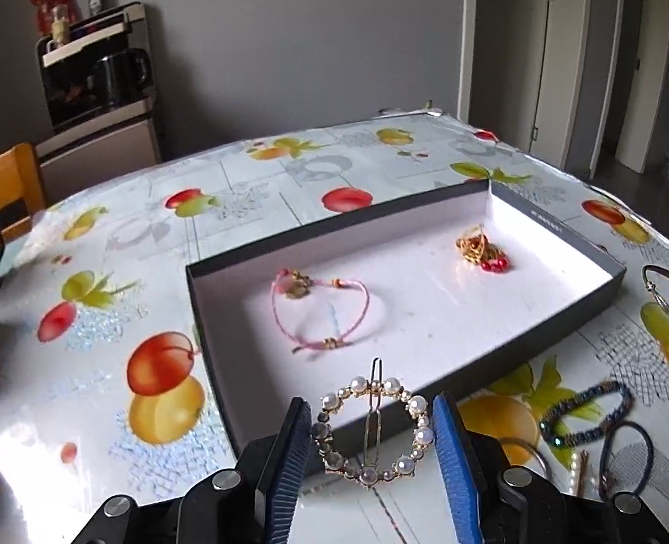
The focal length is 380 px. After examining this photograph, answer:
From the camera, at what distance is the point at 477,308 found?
263mm

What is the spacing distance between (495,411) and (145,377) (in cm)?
23.6

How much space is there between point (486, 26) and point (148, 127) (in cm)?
189.3

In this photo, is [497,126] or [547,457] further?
[497,126]

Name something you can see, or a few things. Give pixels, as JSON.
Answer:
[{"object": "pink cord bracelet", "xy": [320, 311]}]

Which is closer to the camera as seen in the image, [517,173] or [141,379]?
[141,379]

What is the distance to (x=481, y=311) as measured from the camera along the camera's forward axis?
260 mm

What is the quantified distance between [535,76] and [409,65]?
3.755ft

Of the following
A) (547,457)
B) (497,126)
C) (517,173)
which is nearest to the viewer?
(547,457)

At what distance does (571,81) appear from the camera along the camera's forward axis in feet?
5.739

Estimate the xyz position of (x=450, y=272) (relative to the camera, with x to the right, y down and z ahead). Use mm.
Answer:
(93, 0, 298)

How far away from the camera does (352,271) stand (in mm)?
309

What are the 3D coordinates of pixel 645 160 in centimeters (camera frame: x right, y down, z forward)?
(258.3, -105.6, 233.9)

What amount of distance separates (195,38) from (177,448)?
4.475 feet

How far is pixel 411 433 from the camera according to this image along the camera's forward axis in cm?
19.4

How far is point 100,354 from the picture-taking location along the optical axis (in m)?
0.262

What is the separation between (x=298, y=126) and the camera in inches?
56.54

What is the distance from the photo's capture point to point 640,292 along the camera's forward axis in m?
0.265
